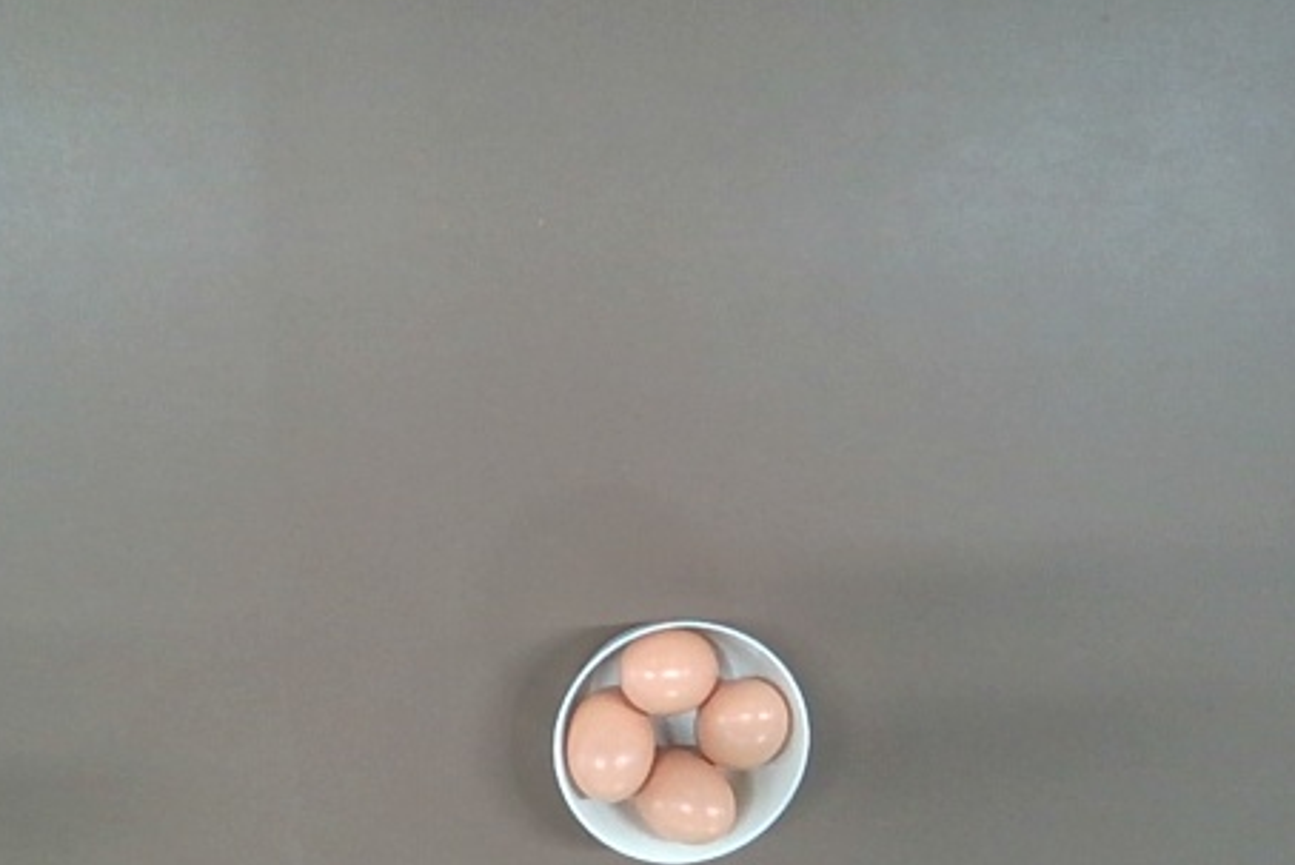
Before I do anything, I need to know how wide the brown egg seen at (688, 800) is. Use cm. 4.4 cm.
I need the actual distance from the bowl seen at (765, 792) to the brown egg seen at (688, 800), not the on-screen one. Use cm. 4.3 cm.
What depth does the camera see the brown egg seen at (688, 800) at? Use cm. 50.6 cm.
